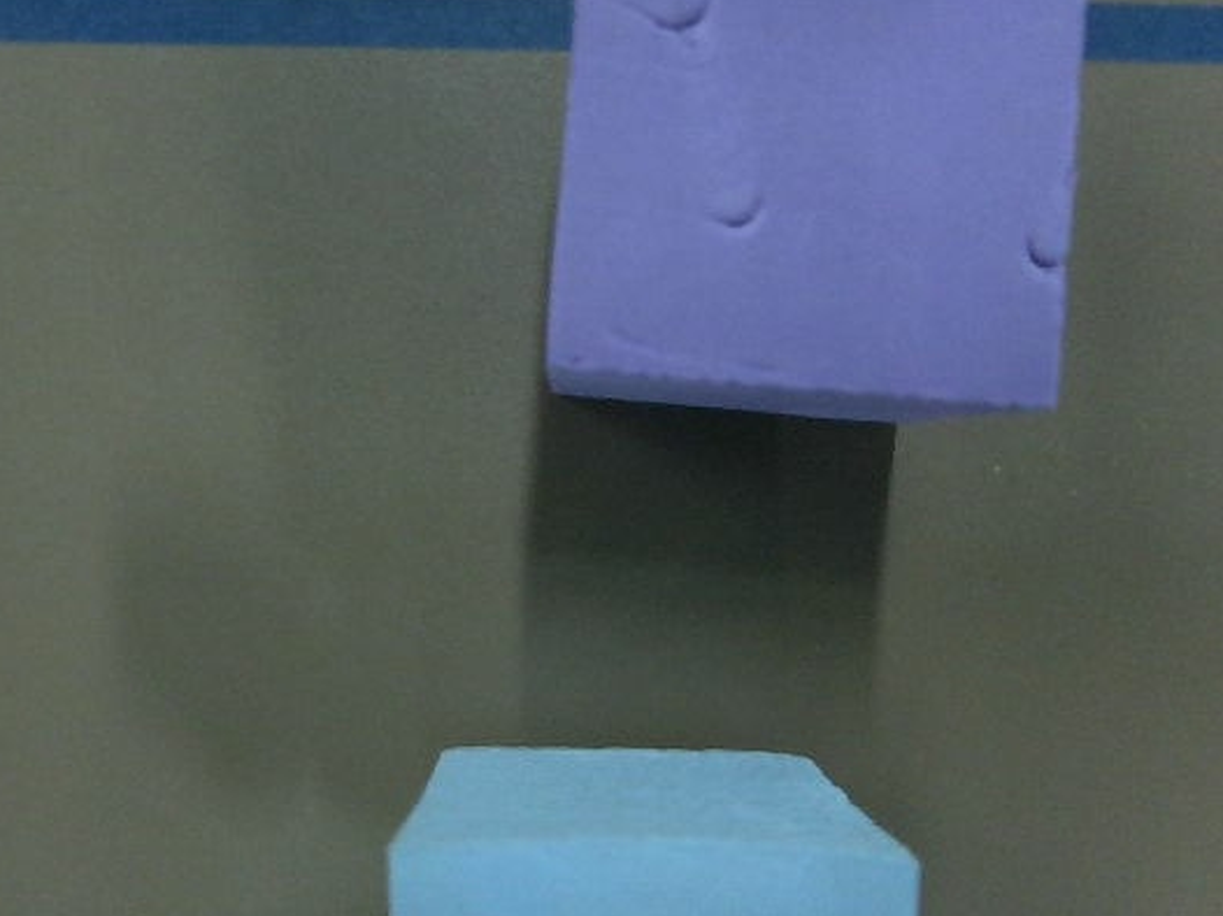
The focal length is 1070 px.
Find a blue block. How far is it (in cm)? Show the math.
Position in the image: (649, 882)
Endpoints: (389, 886), (919, 886)
Apparent span = 919 - 389 = 530 px
Real span ≈ 5.8 cm
Distance = focal length · real span / apparent span = 1070 · 5.8 / 530 = 11.7 cm
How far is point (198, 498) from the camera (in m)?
0.189
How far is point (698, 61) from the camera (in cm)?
12.8
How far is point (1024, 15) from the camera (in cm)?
12.7
